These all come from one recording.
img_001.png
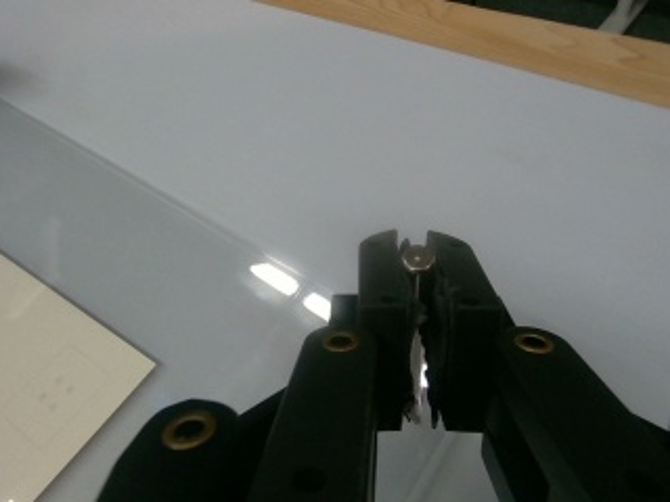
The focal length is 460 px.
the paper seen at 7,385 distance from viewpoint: 16.1 centimeters.
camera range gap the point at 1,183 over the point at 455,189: 5.0 centimeters.
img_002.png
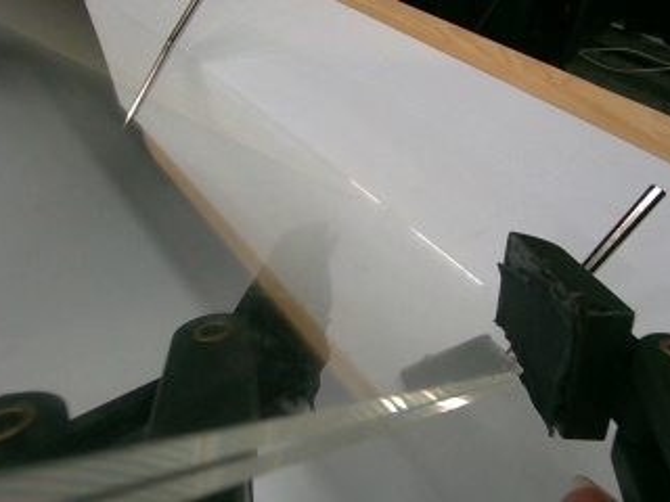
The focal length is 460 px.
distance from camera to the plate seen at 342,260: 20.4 centimeters.
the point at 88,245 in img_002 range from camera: 21.5 centimeters.
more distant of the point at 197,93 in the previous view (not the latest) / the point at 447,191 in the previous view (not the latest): The point at 197,93 in the previous view (not the latest).
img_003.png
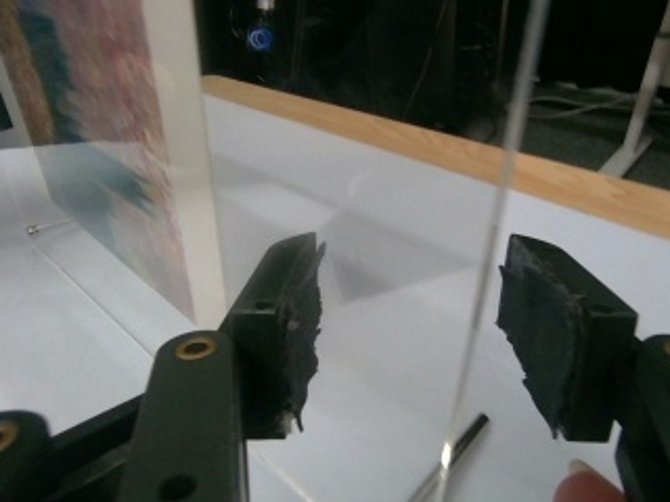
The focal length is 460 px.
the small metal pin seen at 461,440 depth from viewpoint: 18.4 centimeters.
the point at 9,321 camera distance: 27.9 centimeters.
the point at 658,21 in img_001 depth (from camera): 129.1 centimeters.
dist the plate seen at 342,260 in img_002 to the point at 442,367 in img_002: 6.5 centimeters.
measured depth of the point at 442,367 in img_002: 16.7 centimeters.
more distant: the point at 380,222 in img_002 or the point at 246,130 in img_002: The point at 246,130 in img_002.
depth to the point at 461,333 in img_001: 7.5 centimeters.
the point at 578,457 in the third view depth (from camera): 17.2 centimeters.
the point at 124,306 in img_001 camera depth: 17.4 centimeters.
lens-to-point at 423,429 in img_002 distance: 14.8 centimeters.
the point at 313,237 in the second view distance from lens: 21.5 centimeters.
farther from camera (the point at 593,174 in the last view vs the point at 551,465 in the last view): The point at 593,174 in the last view.
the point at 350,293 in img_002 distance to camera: 19.1 centimeters.
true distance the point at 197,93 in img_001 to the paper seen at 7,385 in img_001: 16.7 centimeters.
